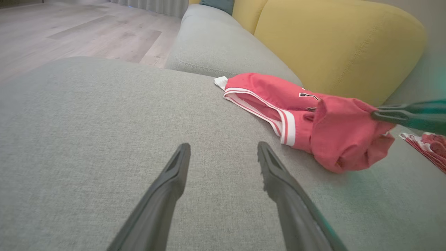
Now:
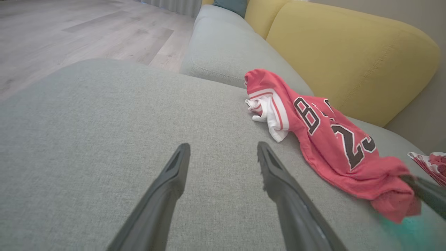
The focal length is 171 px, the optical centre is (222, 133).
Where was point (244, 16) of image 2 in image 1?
[231, 14]
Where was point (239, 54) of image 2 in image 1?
[224, 47]
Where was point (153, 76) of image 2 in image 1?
[129, 70]
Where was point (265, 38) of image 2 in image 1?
[253, 33]
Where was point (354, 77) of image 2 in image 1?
[341, 63]
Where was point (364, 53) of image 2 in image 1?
[349, 37]
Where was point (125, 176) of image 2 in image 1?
[88, 168]
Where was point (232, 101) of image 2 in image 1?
[213, 90]
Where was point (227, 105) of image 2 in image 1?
[207, 94]
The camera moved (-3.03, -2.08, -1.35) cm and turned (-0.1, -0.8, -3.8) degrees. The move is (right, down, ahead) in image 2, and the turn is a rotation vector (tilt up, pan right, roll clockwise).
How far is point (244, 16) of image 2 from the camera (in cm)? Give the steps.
Same point in image 1: (231, 14)
Lens distortion: small
With the camera's turn undone = (231, 14) rotated by (0.1, 0.8, 3.8) degrees = (241, 14)
Parallax in x = 241 - 244 = -3 px, too small to triangulate
Depth by eye ≈ 233.9 cm
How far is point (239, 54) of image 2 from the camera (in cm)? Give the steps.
Same point in image 1: (224, 47)
Lens distortion: small
With the camera's turn undone = (224, 47) rotated by (0.1, 0.8, 3.8) degrees = (232, 47)
Parallax in x = 232 - 239 = -7 px, too small to triangulate
Depth by eye ≈ 70.4 cm
